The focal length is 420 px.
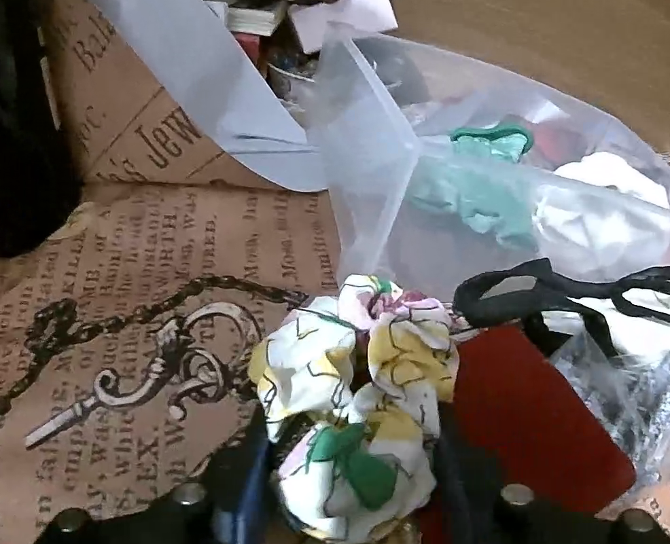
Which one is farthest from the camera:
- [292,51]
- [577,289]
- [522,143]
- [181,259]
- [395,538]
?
[292,51]

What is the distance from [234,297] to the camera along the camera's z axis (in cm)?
16.4

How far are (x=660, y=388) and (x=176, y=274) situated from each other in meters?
0.195

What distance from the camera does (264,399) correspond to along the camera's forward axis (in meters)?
0.102

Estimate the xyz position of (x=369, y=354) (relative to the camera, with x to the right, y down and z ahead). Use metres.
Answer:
(0.009, 0.020, 0.102)

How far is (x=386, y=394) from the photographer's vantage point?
0.320 feet

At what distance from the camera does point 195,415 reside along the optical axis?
124 millimetres

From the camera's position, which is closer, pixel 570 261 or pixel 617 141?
pixel 570 261

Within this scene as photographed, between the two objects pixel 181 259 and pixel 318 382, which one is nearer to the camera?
pixel 318 382

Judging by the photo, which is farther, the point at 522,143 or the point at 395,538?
the point at 522,143

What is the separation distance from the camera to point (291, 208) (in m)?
0.214

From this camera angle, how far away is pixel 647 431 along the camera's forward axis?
0.327 ft

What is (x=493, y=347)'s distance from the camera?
12.5 centimetres

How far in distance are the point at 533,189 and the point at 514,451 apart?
87 millimetres

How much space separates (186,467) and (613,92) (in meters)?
0.523

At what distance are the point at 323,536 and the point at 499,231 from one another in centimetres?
12.0

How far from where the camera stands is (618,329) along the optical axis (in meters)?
0.139

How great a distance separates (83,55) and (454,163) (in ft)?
0.572

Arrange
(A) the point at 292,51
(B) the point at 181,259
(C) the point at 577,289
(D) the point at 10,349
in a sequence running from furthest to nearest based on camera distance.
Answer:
1. (A) the point at 292,51
2. (B) the point at 181,259
3. (C) the point at 577,289
4. (D) the point at 10,349

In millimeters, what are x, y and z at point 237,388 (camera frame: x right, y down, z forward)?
(-34, 39, 136)

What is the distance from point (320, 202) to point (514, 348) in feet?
0.439

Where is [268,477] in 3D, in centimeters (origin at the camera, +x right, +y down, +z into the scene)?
(-1.6, 4.8, 8.8)

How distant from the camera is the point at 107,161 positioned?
0.628 feet
